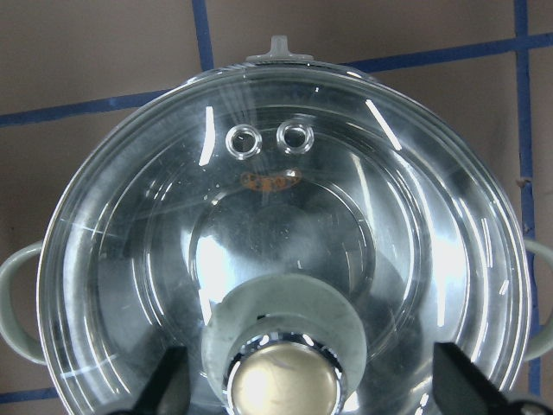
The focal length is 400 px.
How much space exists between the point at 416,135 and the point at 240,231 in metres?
0.124

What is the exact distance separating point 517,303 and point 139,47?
300 millimetres

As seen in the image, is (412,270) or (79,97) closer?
(412,270)

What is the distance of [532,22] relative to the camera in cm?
29.8

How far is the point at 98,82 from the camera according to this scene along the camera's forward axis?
30.7 cm

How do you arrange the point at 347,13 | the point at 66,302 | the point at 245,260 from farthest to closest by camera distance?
1. the point at 347,13
2. the point at 245,260
3. the point at 66,302

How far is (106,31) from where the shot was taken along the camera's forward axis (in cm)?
30.1

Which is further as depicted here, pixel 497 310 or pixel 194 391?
pixel 194 391

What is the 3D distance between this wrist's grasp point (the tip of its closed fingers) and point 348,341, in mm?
18

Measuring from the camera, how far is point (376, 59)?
0.303 m

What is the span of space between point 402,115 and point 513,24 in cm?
19.0

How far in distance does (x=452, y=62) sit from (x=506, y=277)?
181 millimetres

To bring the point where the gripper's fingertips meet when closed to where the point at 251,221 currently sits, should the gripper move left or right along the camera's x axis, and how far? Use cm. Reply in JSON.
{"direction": "left", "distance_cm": 3.1}

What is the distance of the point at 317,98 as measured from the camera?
188mm

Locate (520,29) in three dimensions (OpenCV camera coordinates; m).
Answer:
(0.180, -0.132, 0.299)

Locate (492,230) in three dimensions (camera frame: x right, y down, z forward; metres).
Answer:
(0.101, 0.012, 0.191)

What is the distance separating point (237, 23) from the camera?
0.300 meters

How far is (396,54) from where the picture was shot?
0.992 ft

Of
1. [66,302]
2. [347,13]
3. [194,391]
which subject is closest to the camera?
[66,302]

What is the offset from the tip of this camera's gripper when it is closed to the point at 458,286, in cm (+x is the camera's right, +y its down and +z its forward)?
(8.6, -1.5, 5.8)

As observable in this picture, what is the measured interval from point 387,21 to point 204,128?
18.5 centimetres

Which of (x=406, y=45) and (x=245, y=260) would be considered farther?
(x=406, y=45)

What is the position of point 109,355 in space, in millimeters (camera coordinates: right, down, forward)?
(-91, 80, 211)

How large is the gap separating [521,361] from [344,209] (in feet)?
0.407

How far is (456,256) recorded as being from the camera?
0.213 metres

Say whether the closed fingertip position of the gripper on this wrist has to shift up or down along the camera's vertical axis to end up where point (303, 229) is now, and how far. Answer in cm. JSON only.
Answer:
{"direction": "up", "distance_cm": 4.4}

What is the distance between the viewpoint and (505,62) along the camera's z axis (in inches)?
11.91
